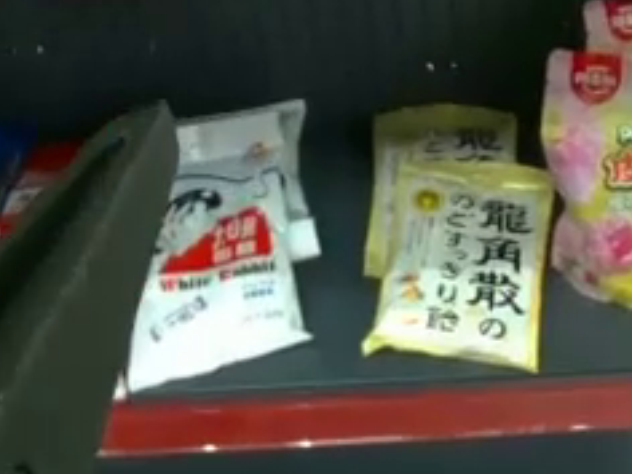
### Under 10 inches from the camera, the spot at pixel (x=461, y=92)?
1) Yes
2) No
2

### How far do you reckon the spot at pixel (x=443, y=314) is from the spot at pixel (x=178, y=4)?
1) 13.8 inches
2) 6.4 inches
1

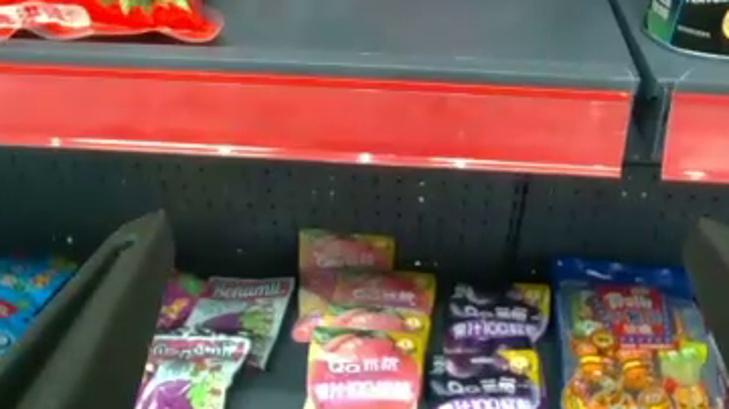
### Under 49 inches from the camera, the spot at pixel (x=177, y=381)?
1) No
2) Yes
2

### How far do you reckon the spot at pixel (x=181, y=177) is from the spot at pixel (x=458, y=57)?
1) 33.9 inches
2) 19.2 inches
2

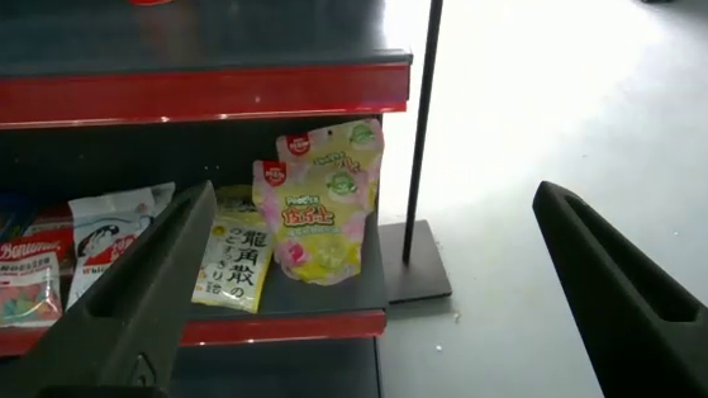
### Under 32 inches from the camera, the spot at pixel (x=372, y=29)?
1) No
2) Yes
2

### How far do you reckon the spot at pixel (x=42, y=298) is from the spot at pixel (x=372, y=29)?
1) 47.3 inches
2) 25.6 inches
2

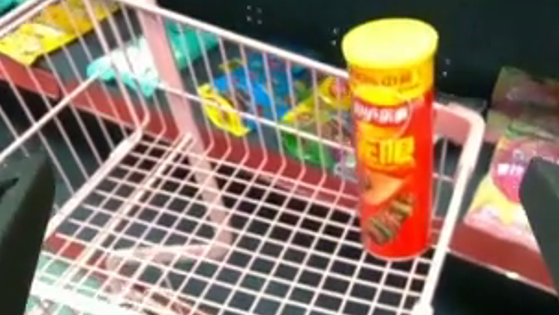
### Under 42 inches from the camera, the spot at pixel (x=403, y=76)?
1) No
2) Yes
2

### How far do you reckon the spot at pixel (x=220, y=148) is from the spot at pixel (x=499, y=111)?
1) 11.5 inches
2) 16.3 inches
2

